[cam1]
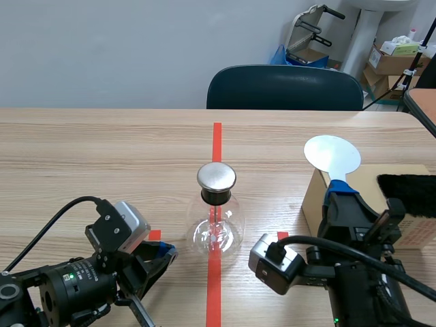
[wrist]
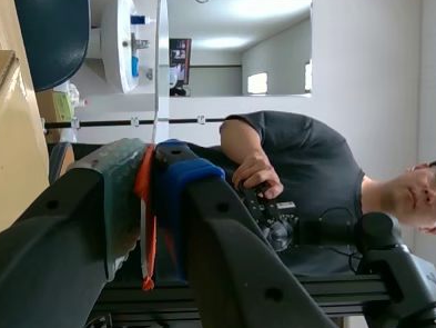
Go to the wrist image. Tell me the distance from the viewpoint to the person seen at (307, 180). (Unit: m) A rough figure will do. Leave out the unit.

1.1

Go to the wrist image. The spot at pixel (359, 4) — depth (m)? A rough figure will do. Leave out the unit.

2.6

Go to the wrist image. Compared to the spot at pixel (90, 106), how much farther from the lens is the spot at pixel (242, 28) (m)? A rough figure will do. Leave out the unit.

0.5

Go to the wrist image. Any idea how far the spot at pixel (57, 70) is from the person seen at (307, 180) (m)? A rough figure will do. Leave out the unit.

0.7

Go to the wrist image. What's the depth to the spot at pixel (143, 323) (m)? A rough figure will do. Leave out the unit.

0.9

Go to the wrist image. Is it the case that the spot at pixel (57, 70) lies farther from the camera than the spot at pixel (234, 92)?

Nope

